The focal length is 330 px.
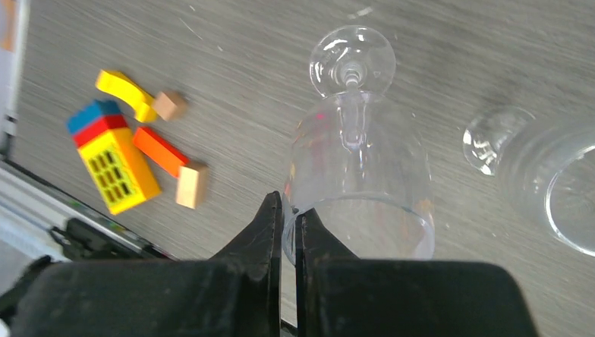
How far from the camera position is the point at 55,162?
48.5 centimetres

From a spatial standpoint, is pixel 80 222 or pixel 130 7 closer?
pixel 130 7

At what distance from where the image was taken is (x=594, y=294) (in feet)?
1.043

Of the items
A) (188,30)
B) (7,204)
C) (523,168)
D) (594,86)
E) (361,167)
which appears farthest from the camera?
(7,204)

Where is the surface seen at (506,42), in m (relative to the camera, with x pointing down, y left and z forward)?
(-0.113, -0.189, 0.292)

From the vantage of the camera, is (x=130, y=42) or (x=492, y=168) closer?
(x=492, y=168)

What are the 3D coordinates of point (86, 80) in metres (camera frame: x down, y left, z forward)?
(-0.119, 0.284, 0.435)

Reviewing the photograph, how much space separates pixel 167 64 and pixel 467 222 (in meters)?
0.384

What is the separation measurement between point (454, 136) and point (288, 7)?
21.4cm

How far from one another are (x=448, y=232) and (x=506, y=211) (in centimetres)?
5.9

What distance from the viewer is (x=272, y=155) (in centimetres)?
38.3

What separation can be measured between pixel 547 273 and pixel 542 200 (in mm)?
232

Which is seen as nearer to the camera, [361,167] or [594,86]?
[361,167]

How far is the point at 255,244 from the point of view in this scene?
0.090m

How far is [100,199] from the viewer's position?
1.559 ft

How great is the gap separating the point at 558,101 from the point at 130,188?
18.50 inches

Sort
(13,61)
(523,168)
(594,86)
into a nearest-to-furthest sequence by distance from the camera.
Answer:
(523,168)
(594,86)
(13,61)

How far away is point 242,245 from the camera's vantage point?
0.089 metres

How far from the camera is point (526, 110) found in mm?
300

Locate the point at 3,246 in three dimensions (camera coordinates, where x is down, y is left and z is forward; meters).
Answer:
(0.135, 0.508, 0.562)

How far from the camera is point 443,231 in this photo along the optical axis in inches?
13.61

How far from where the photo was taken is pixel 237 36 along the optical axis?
0.362m

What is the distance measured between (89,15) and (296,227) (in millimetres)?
457
